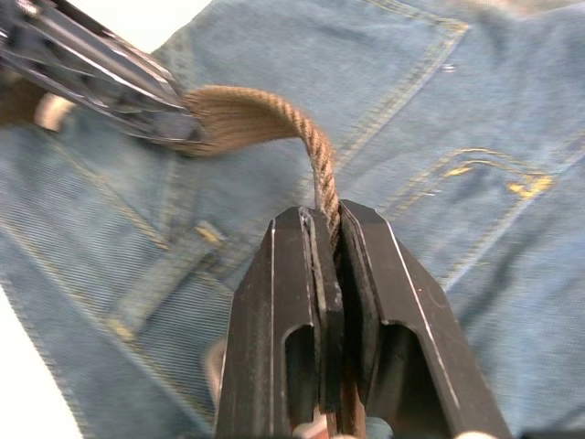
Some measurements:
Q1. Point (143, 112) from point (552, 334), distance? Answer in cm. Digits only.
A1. 18.4

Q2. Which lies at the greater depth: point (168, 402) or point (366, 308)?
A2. point (168, 402)

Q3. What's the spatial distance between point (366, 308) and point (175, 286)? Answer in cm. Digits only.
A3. 11.1

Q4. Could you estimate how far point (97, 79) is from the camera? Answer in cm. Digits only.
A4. 13.1

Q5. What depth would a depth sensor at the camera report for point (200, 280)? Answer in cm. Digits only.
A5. 15.2

